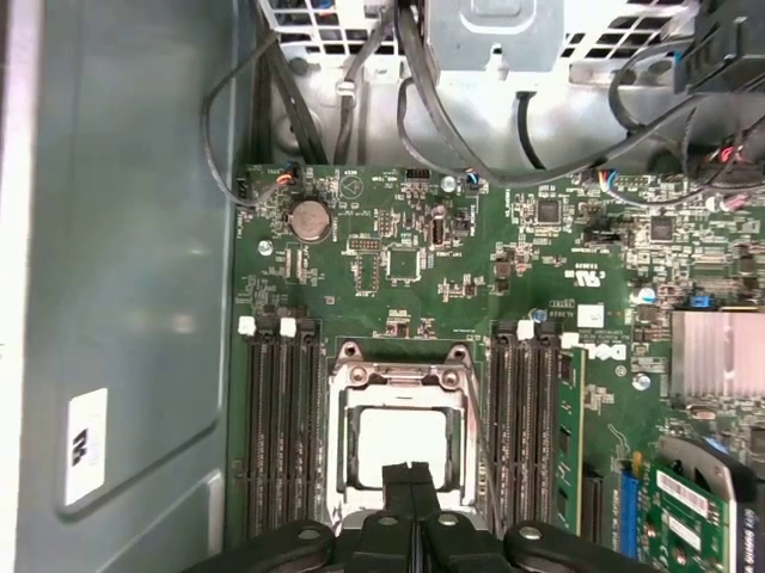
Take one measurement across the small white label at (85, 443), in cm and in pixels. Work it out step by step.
Physical span ≈ 3.0 cm
Opposite edges: (84, 495), (87, 392)
Span in the image = √((87 - 84)² + (495 - 392)²) = 103 px
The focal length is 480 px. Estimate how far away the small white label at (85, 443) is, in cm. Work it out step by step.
Depth = focal length × physical span / span in the image = 480 × 3.0 / 103 = 14.0 cm
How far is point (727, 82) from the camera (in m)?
0.187
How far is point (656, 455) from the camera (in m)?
0.216
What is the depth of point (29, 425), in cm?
10.3
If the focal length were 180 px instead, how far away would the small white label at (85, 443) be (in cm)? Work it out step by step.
Depth = focal length × physical span / span in the image = 180 × 3.0 / 103 = 5.2 cm
